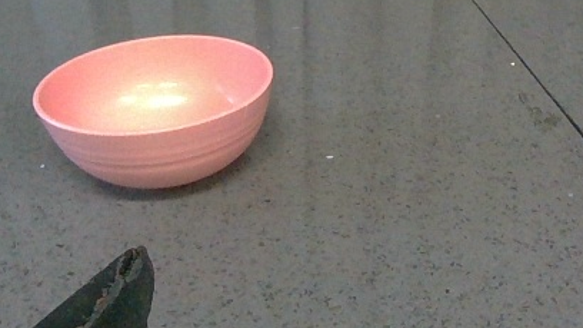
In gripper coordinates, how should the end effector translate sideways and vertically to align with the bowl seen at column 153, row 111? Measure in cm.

left by 12.3 centimeters, then down by 11.4 centimeters

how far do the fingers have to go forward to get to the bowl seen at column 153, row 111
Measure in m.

0.270 meters

